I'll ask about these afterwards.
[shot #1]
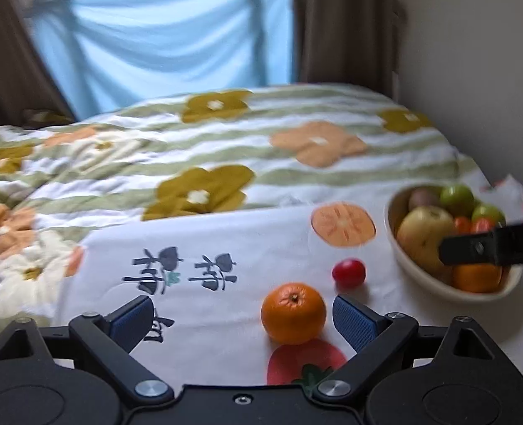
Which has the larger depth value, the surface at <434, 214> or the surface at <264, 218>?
Probably the surface at <264, 218>.
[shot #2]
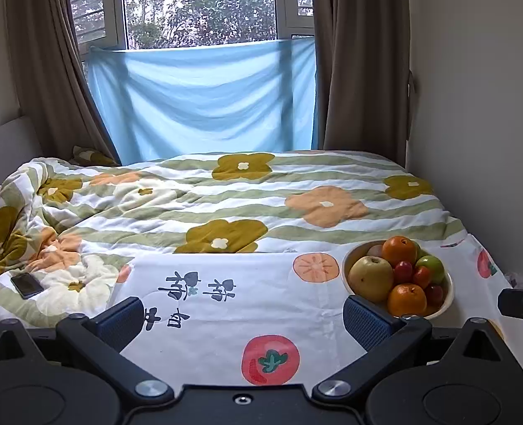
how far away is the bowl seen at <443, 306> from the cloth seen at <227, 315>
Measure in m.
roughly 0.34 metres
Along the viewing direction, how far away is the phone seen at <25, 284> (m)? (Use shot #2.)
The depth is 0.74 metres.
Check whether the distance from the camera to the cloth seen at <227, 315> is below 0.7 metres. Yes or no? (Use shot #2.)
Yes.
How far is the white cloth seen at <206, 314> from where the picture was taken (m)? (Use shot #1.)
Close to 0.30 metres.
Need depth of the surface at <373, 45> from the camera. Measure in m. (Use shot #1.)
That's 1.34 metres.
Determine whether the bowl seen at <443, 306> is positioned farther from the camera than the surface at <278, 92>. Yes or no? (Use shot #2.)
No.
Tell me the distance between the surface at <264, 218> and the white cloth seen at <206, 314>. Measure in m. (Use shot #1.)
Around 0.16 metres, point to point.
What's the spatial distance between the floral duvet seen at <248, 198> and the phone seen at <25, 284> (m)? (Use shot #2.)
I get 0.84 metres.
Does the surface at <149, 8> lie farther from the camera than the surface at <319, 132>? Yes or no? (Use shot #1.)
Yes.
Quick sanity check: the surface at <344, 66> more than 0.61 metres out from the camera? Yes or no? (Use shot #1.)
Yes.
